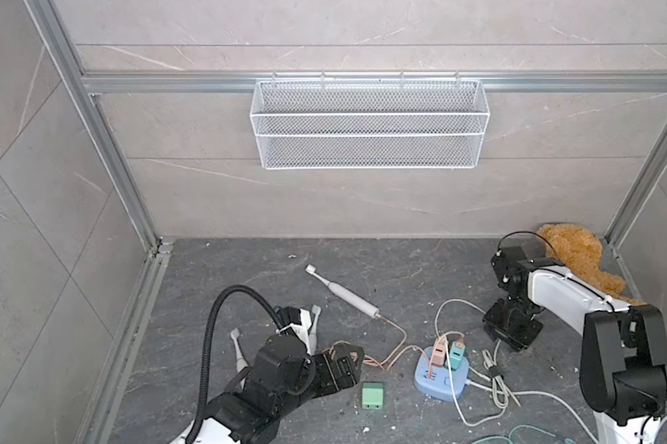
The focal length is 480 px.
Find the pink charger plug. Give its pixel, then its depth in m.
(439, 351), 0.936 m
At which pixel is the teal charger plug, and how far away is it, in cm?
(457, 350), 93.6 cm
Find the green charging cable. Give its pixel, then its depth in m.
(548, 431), 0.913 m
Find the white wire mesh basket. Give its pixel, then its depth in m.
(399, 131), 0.900 m
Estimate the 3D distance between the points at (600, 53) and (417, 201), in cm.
47.4
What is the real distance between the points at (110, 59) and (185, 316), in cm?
53.2
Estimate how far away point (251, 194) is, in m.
1.164
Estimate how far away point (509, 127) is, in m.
1.031
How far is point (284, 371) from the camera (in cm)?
63.2
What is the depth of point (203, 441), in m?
0.551
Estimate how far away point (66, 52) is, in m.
0.874
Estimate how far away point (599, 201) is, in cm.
119.2
